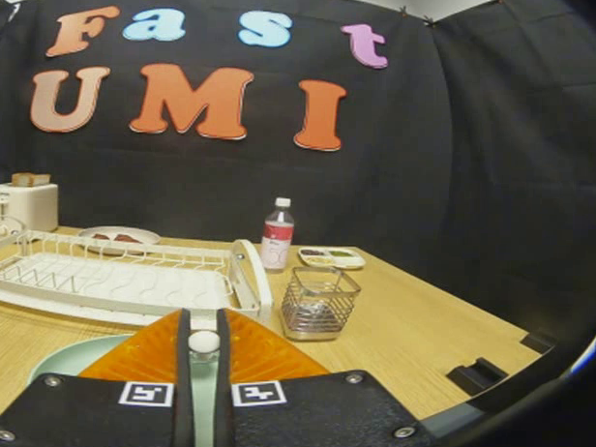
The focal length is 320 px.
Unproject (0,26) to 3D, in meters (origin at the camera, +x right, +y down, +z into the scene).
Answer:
(-1.016, -0.875, 0.544)

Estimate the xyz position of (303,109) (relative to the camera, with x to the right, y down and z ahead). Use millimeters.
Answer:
(35, -393, 923)

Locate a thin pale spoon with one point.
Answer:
(204, 342)

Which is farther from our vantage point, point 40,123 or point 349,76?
point 349,76

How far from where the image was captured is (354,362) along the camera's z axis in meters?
0.361

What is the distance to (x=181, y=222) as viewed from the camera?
2.866 feet

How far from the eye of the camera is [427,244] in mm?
1100

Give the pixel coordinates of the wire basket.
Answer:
(319, 302)

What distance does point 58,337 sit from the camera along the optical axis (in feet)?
0.860

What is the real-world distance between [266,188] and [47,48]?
0.923 metres

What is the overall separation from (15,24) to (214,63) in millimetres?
815

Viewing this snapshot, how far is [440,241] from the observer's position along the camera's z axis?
1109 mm

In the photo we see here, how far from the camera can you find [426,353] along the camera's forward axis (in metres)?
0.403

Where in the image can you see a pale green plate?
[65,358]

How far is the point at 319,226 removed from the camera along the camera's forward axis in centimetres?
99.8

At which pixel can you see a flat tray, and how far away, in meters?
(331,257), 0.829 meters

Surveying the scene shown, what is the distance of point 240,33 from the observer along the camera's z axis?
82.9 cm

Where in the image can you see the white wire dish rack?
(104,278)

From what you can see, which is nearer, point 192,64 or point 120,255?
point 120,255

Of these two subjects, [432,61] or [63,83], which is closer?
[63,83]

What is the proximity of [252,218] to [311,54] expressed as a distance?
639 millimetres

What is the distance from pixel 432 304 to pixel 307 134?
0.649m

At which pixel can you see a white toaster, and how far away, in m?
[23, 205], 0.507 m
